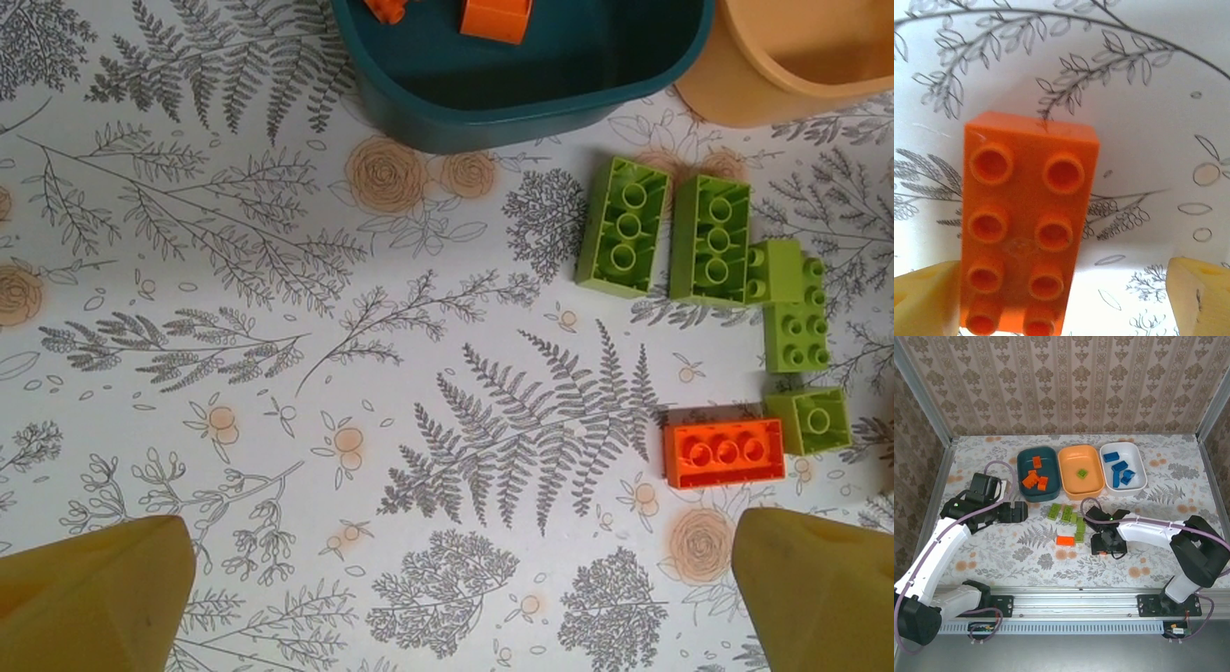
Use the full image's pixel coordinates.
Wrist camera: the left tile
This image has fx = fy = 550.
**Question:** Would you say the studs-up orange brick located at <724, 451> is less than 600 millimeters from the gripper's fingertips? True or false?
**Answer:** True

